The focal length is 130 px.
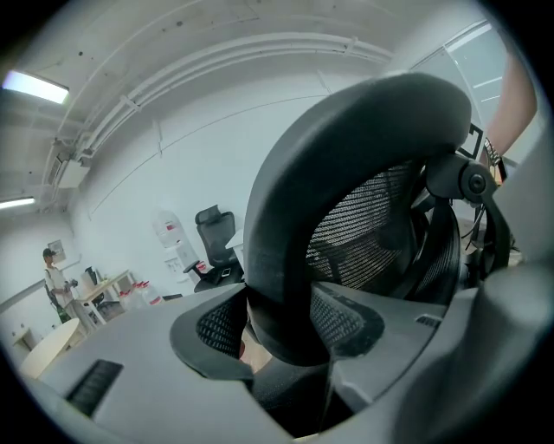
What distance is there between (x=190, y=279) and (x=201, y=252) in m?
0.42

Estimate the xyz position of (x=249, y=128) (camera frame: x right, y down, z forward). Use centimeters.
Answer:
(-37.7, -124.7, 156.6)

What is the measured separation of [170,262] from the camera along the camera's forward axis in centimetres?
146.1

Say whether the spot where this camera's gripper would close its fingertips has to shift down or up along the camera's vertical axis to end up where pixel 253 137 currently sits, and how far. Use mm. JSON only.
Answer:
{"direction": "up", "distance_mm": 1167}

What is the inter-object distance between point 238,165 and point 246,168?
0.12m

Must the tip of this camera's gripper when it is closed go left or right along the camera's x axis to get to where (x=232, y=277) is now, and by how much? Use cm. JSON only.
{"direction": "left", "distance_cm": 46.9}

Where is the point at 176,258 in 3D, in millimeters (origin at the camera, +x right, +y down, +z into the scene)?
(-1354, 524, 1463)

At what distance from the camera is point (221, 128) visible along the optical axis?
1539mm

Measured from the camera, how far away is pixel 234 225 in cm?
160.7

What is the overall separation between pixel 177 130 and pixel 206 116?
0.50m

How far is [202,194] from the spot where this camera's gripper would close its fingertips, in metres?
1.91

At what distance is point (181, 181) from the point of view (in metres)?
1.60

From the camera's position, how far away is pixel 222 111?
149.8 centimetres

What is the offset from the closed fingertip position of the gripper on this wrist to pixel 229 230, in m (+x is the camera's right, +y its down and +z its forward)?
(-0.610, 0.079, 1.493)

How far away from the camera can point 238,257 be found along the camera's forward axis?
1145mm

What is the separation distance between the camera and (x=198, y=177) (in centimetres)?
161.6

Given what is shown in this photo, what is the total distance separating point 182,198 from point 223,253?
1.01 meters

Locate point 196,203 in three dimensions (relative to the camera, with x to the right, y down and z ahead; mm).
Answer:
(-1128, -231, 1665)

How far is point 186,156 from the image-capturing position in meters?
1.56

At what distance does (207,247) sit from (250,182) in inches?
41.56

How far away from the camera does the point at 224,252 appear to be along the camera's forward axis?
1.61 meters

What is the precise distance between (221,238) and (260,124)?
64.27 inches
